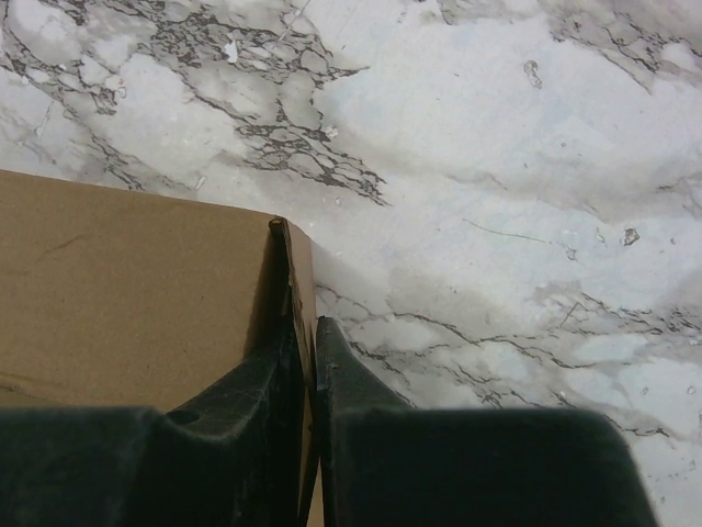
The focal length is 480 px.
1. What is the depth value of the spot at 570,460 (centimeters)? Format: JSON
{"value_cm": 3.2}
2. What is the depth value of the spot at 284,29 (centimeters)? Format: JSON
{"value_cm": 20.1}
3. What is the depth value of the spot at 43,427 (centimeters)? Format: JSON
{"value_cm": 3.2}
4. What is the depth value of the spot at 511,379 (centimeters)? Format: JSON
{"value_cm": 20.1}
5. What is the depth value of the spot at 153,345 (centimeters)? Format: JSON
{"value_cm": 10.5}
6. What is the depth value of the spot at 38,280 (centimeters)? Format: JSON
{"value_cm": 10.6}
